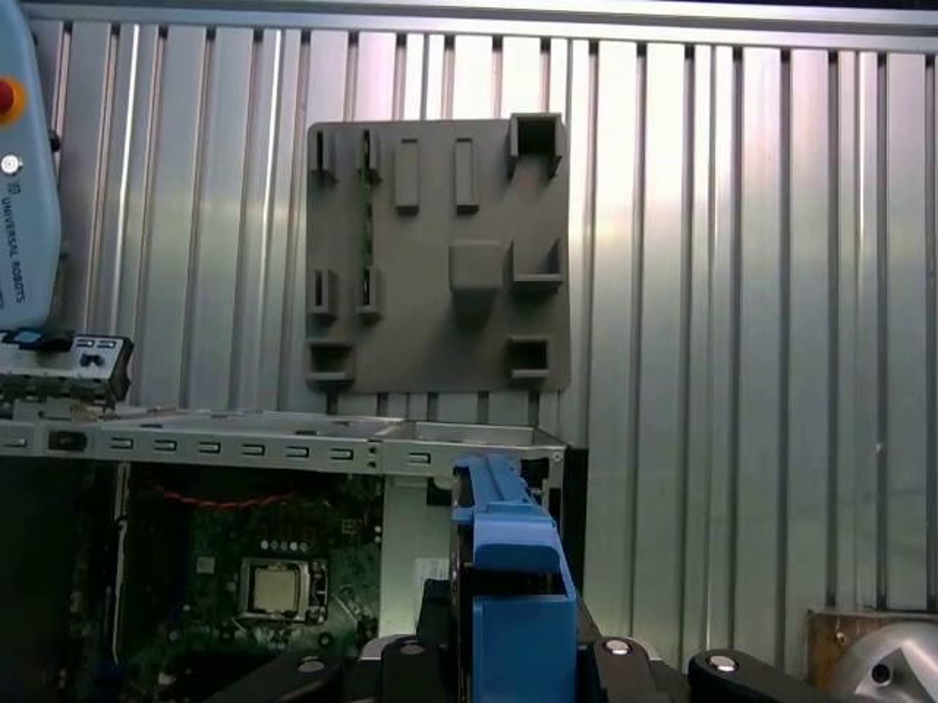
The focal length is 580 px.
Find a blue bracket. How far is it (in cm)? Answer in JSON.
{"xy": [522, 633], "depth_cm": 10.9}
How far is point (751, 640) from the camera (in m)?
0.447
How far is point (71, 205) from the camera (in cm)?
46.6
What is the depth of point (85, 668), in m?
0.425
